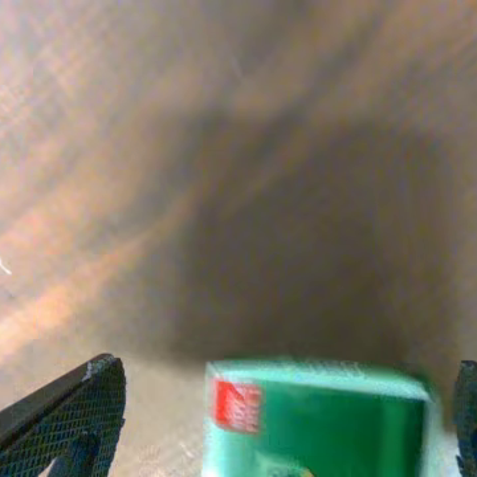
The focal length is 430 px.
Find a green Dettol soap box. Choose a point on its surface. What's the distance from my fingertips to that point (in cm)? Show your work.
Where the fingertips would meet: pixel (282, 394), depth ≈ 9.5 cm
Green Dettol soap box: pixel (330, 411), depth ≈ 11.3 cm
Ahead = object depth - fingertip depth = 11.3 - 9.5 = 1.8 cm
Right of the fingertips ≈ 1.3 cm
Down from the fingertips ≈ 1.1 cm
Straight-line distance = √(ahead² + right² + down²) = √(1.8² + 1.3² + 1.1²) = 2.5 cm
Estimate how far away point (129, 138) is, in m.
0.148
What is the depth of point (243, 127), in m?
0.139
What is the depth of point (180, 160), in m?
0.143
